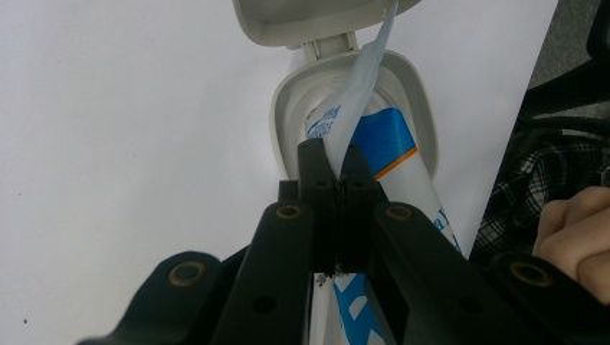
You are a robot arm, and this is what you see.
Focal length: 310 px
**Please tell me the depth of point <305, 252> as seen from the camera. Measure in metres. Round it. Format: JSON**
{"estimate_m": 0.06}

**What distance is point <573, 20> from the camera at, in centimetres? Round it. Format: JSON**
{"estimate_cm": 91}

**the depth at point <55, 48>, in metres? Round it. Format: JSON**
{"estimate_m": 0.22}

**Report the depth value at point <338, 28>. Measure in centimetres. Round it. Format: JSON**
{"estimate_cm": 13}

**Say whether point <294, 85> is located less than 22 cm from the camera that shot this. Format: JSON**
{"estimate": true}

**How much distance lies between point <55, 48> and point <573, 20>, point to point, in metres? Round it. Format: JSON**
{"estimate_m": 1.24}

